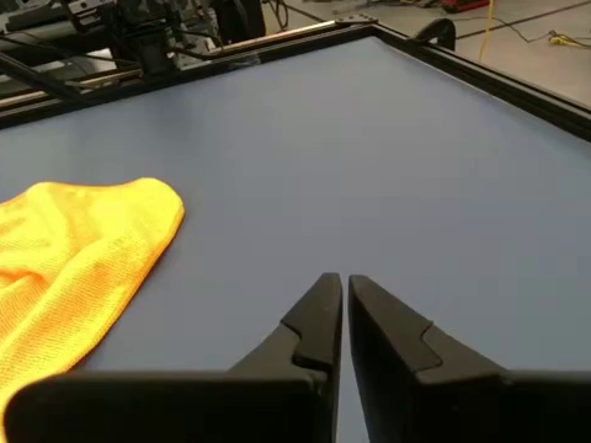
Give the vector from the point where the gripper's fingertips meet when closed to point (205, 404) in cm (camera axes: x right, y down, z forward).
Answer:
(-2.0, -0.3, -7.4)

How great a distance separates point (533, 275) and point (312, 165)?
247 millimetres

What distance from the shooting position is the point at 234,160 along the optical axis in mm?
468

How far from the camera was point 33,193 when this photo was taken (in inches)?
15.65

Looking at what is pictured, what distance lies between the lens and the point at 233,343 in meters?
0.263

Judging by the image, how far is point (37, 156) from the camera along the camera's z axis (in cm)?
53.0

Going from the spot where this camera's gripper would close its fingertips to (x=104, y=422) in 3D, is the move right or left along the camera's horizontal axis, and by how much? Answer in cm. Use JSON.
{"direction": "left", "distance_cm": 3.0}

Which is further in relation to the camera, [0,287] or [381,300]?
[0,287]

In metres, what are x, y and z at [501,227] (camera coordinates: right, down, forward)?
(0.163, 0.004, 0.311)

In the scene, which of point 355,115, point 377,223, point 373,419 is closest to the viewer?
point 373,419

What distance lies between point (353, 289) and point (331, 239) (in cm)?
24.1

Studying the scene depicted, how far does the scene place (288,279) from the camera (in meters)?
0.304

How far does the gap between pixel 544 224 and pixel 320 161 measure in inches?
9.01

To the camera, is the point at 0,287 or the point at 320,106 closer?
the point at 0,287

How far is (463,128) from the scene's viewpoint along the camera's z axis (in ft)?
1.488

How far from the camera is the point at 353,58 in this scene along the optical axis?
0.663 meters

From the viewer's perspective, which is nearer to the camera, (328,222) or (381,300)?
(381,300)

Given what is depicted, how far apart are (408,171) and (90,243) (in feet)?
0.996

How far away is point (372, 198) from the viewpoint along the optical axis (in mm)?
373

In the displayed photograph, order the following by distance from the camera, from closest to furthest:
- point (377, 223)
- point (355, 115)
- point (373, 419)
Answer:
point (373, 419) → point (377, 223) → point (355, 115)

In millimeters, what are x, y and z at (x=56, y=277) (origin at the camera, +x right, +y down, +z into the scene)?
(-187, 44, 312)

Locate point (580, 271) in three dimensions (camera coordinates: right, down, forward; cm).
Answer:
(19.2, 3.4, 26.2)

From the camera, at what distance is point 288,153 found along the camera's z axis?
46.9 centimetres

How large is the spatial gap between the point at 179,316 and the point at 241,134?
0.289 metres

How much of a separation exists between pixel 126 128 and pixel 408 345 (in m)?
0.577

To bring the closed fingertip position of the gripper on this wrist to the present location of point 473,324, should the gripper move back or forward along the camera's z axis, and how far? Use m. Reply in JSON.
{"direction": "forward", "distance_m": 0.135}

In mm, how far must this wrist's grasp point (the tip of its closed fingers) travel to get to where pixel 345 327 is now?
144
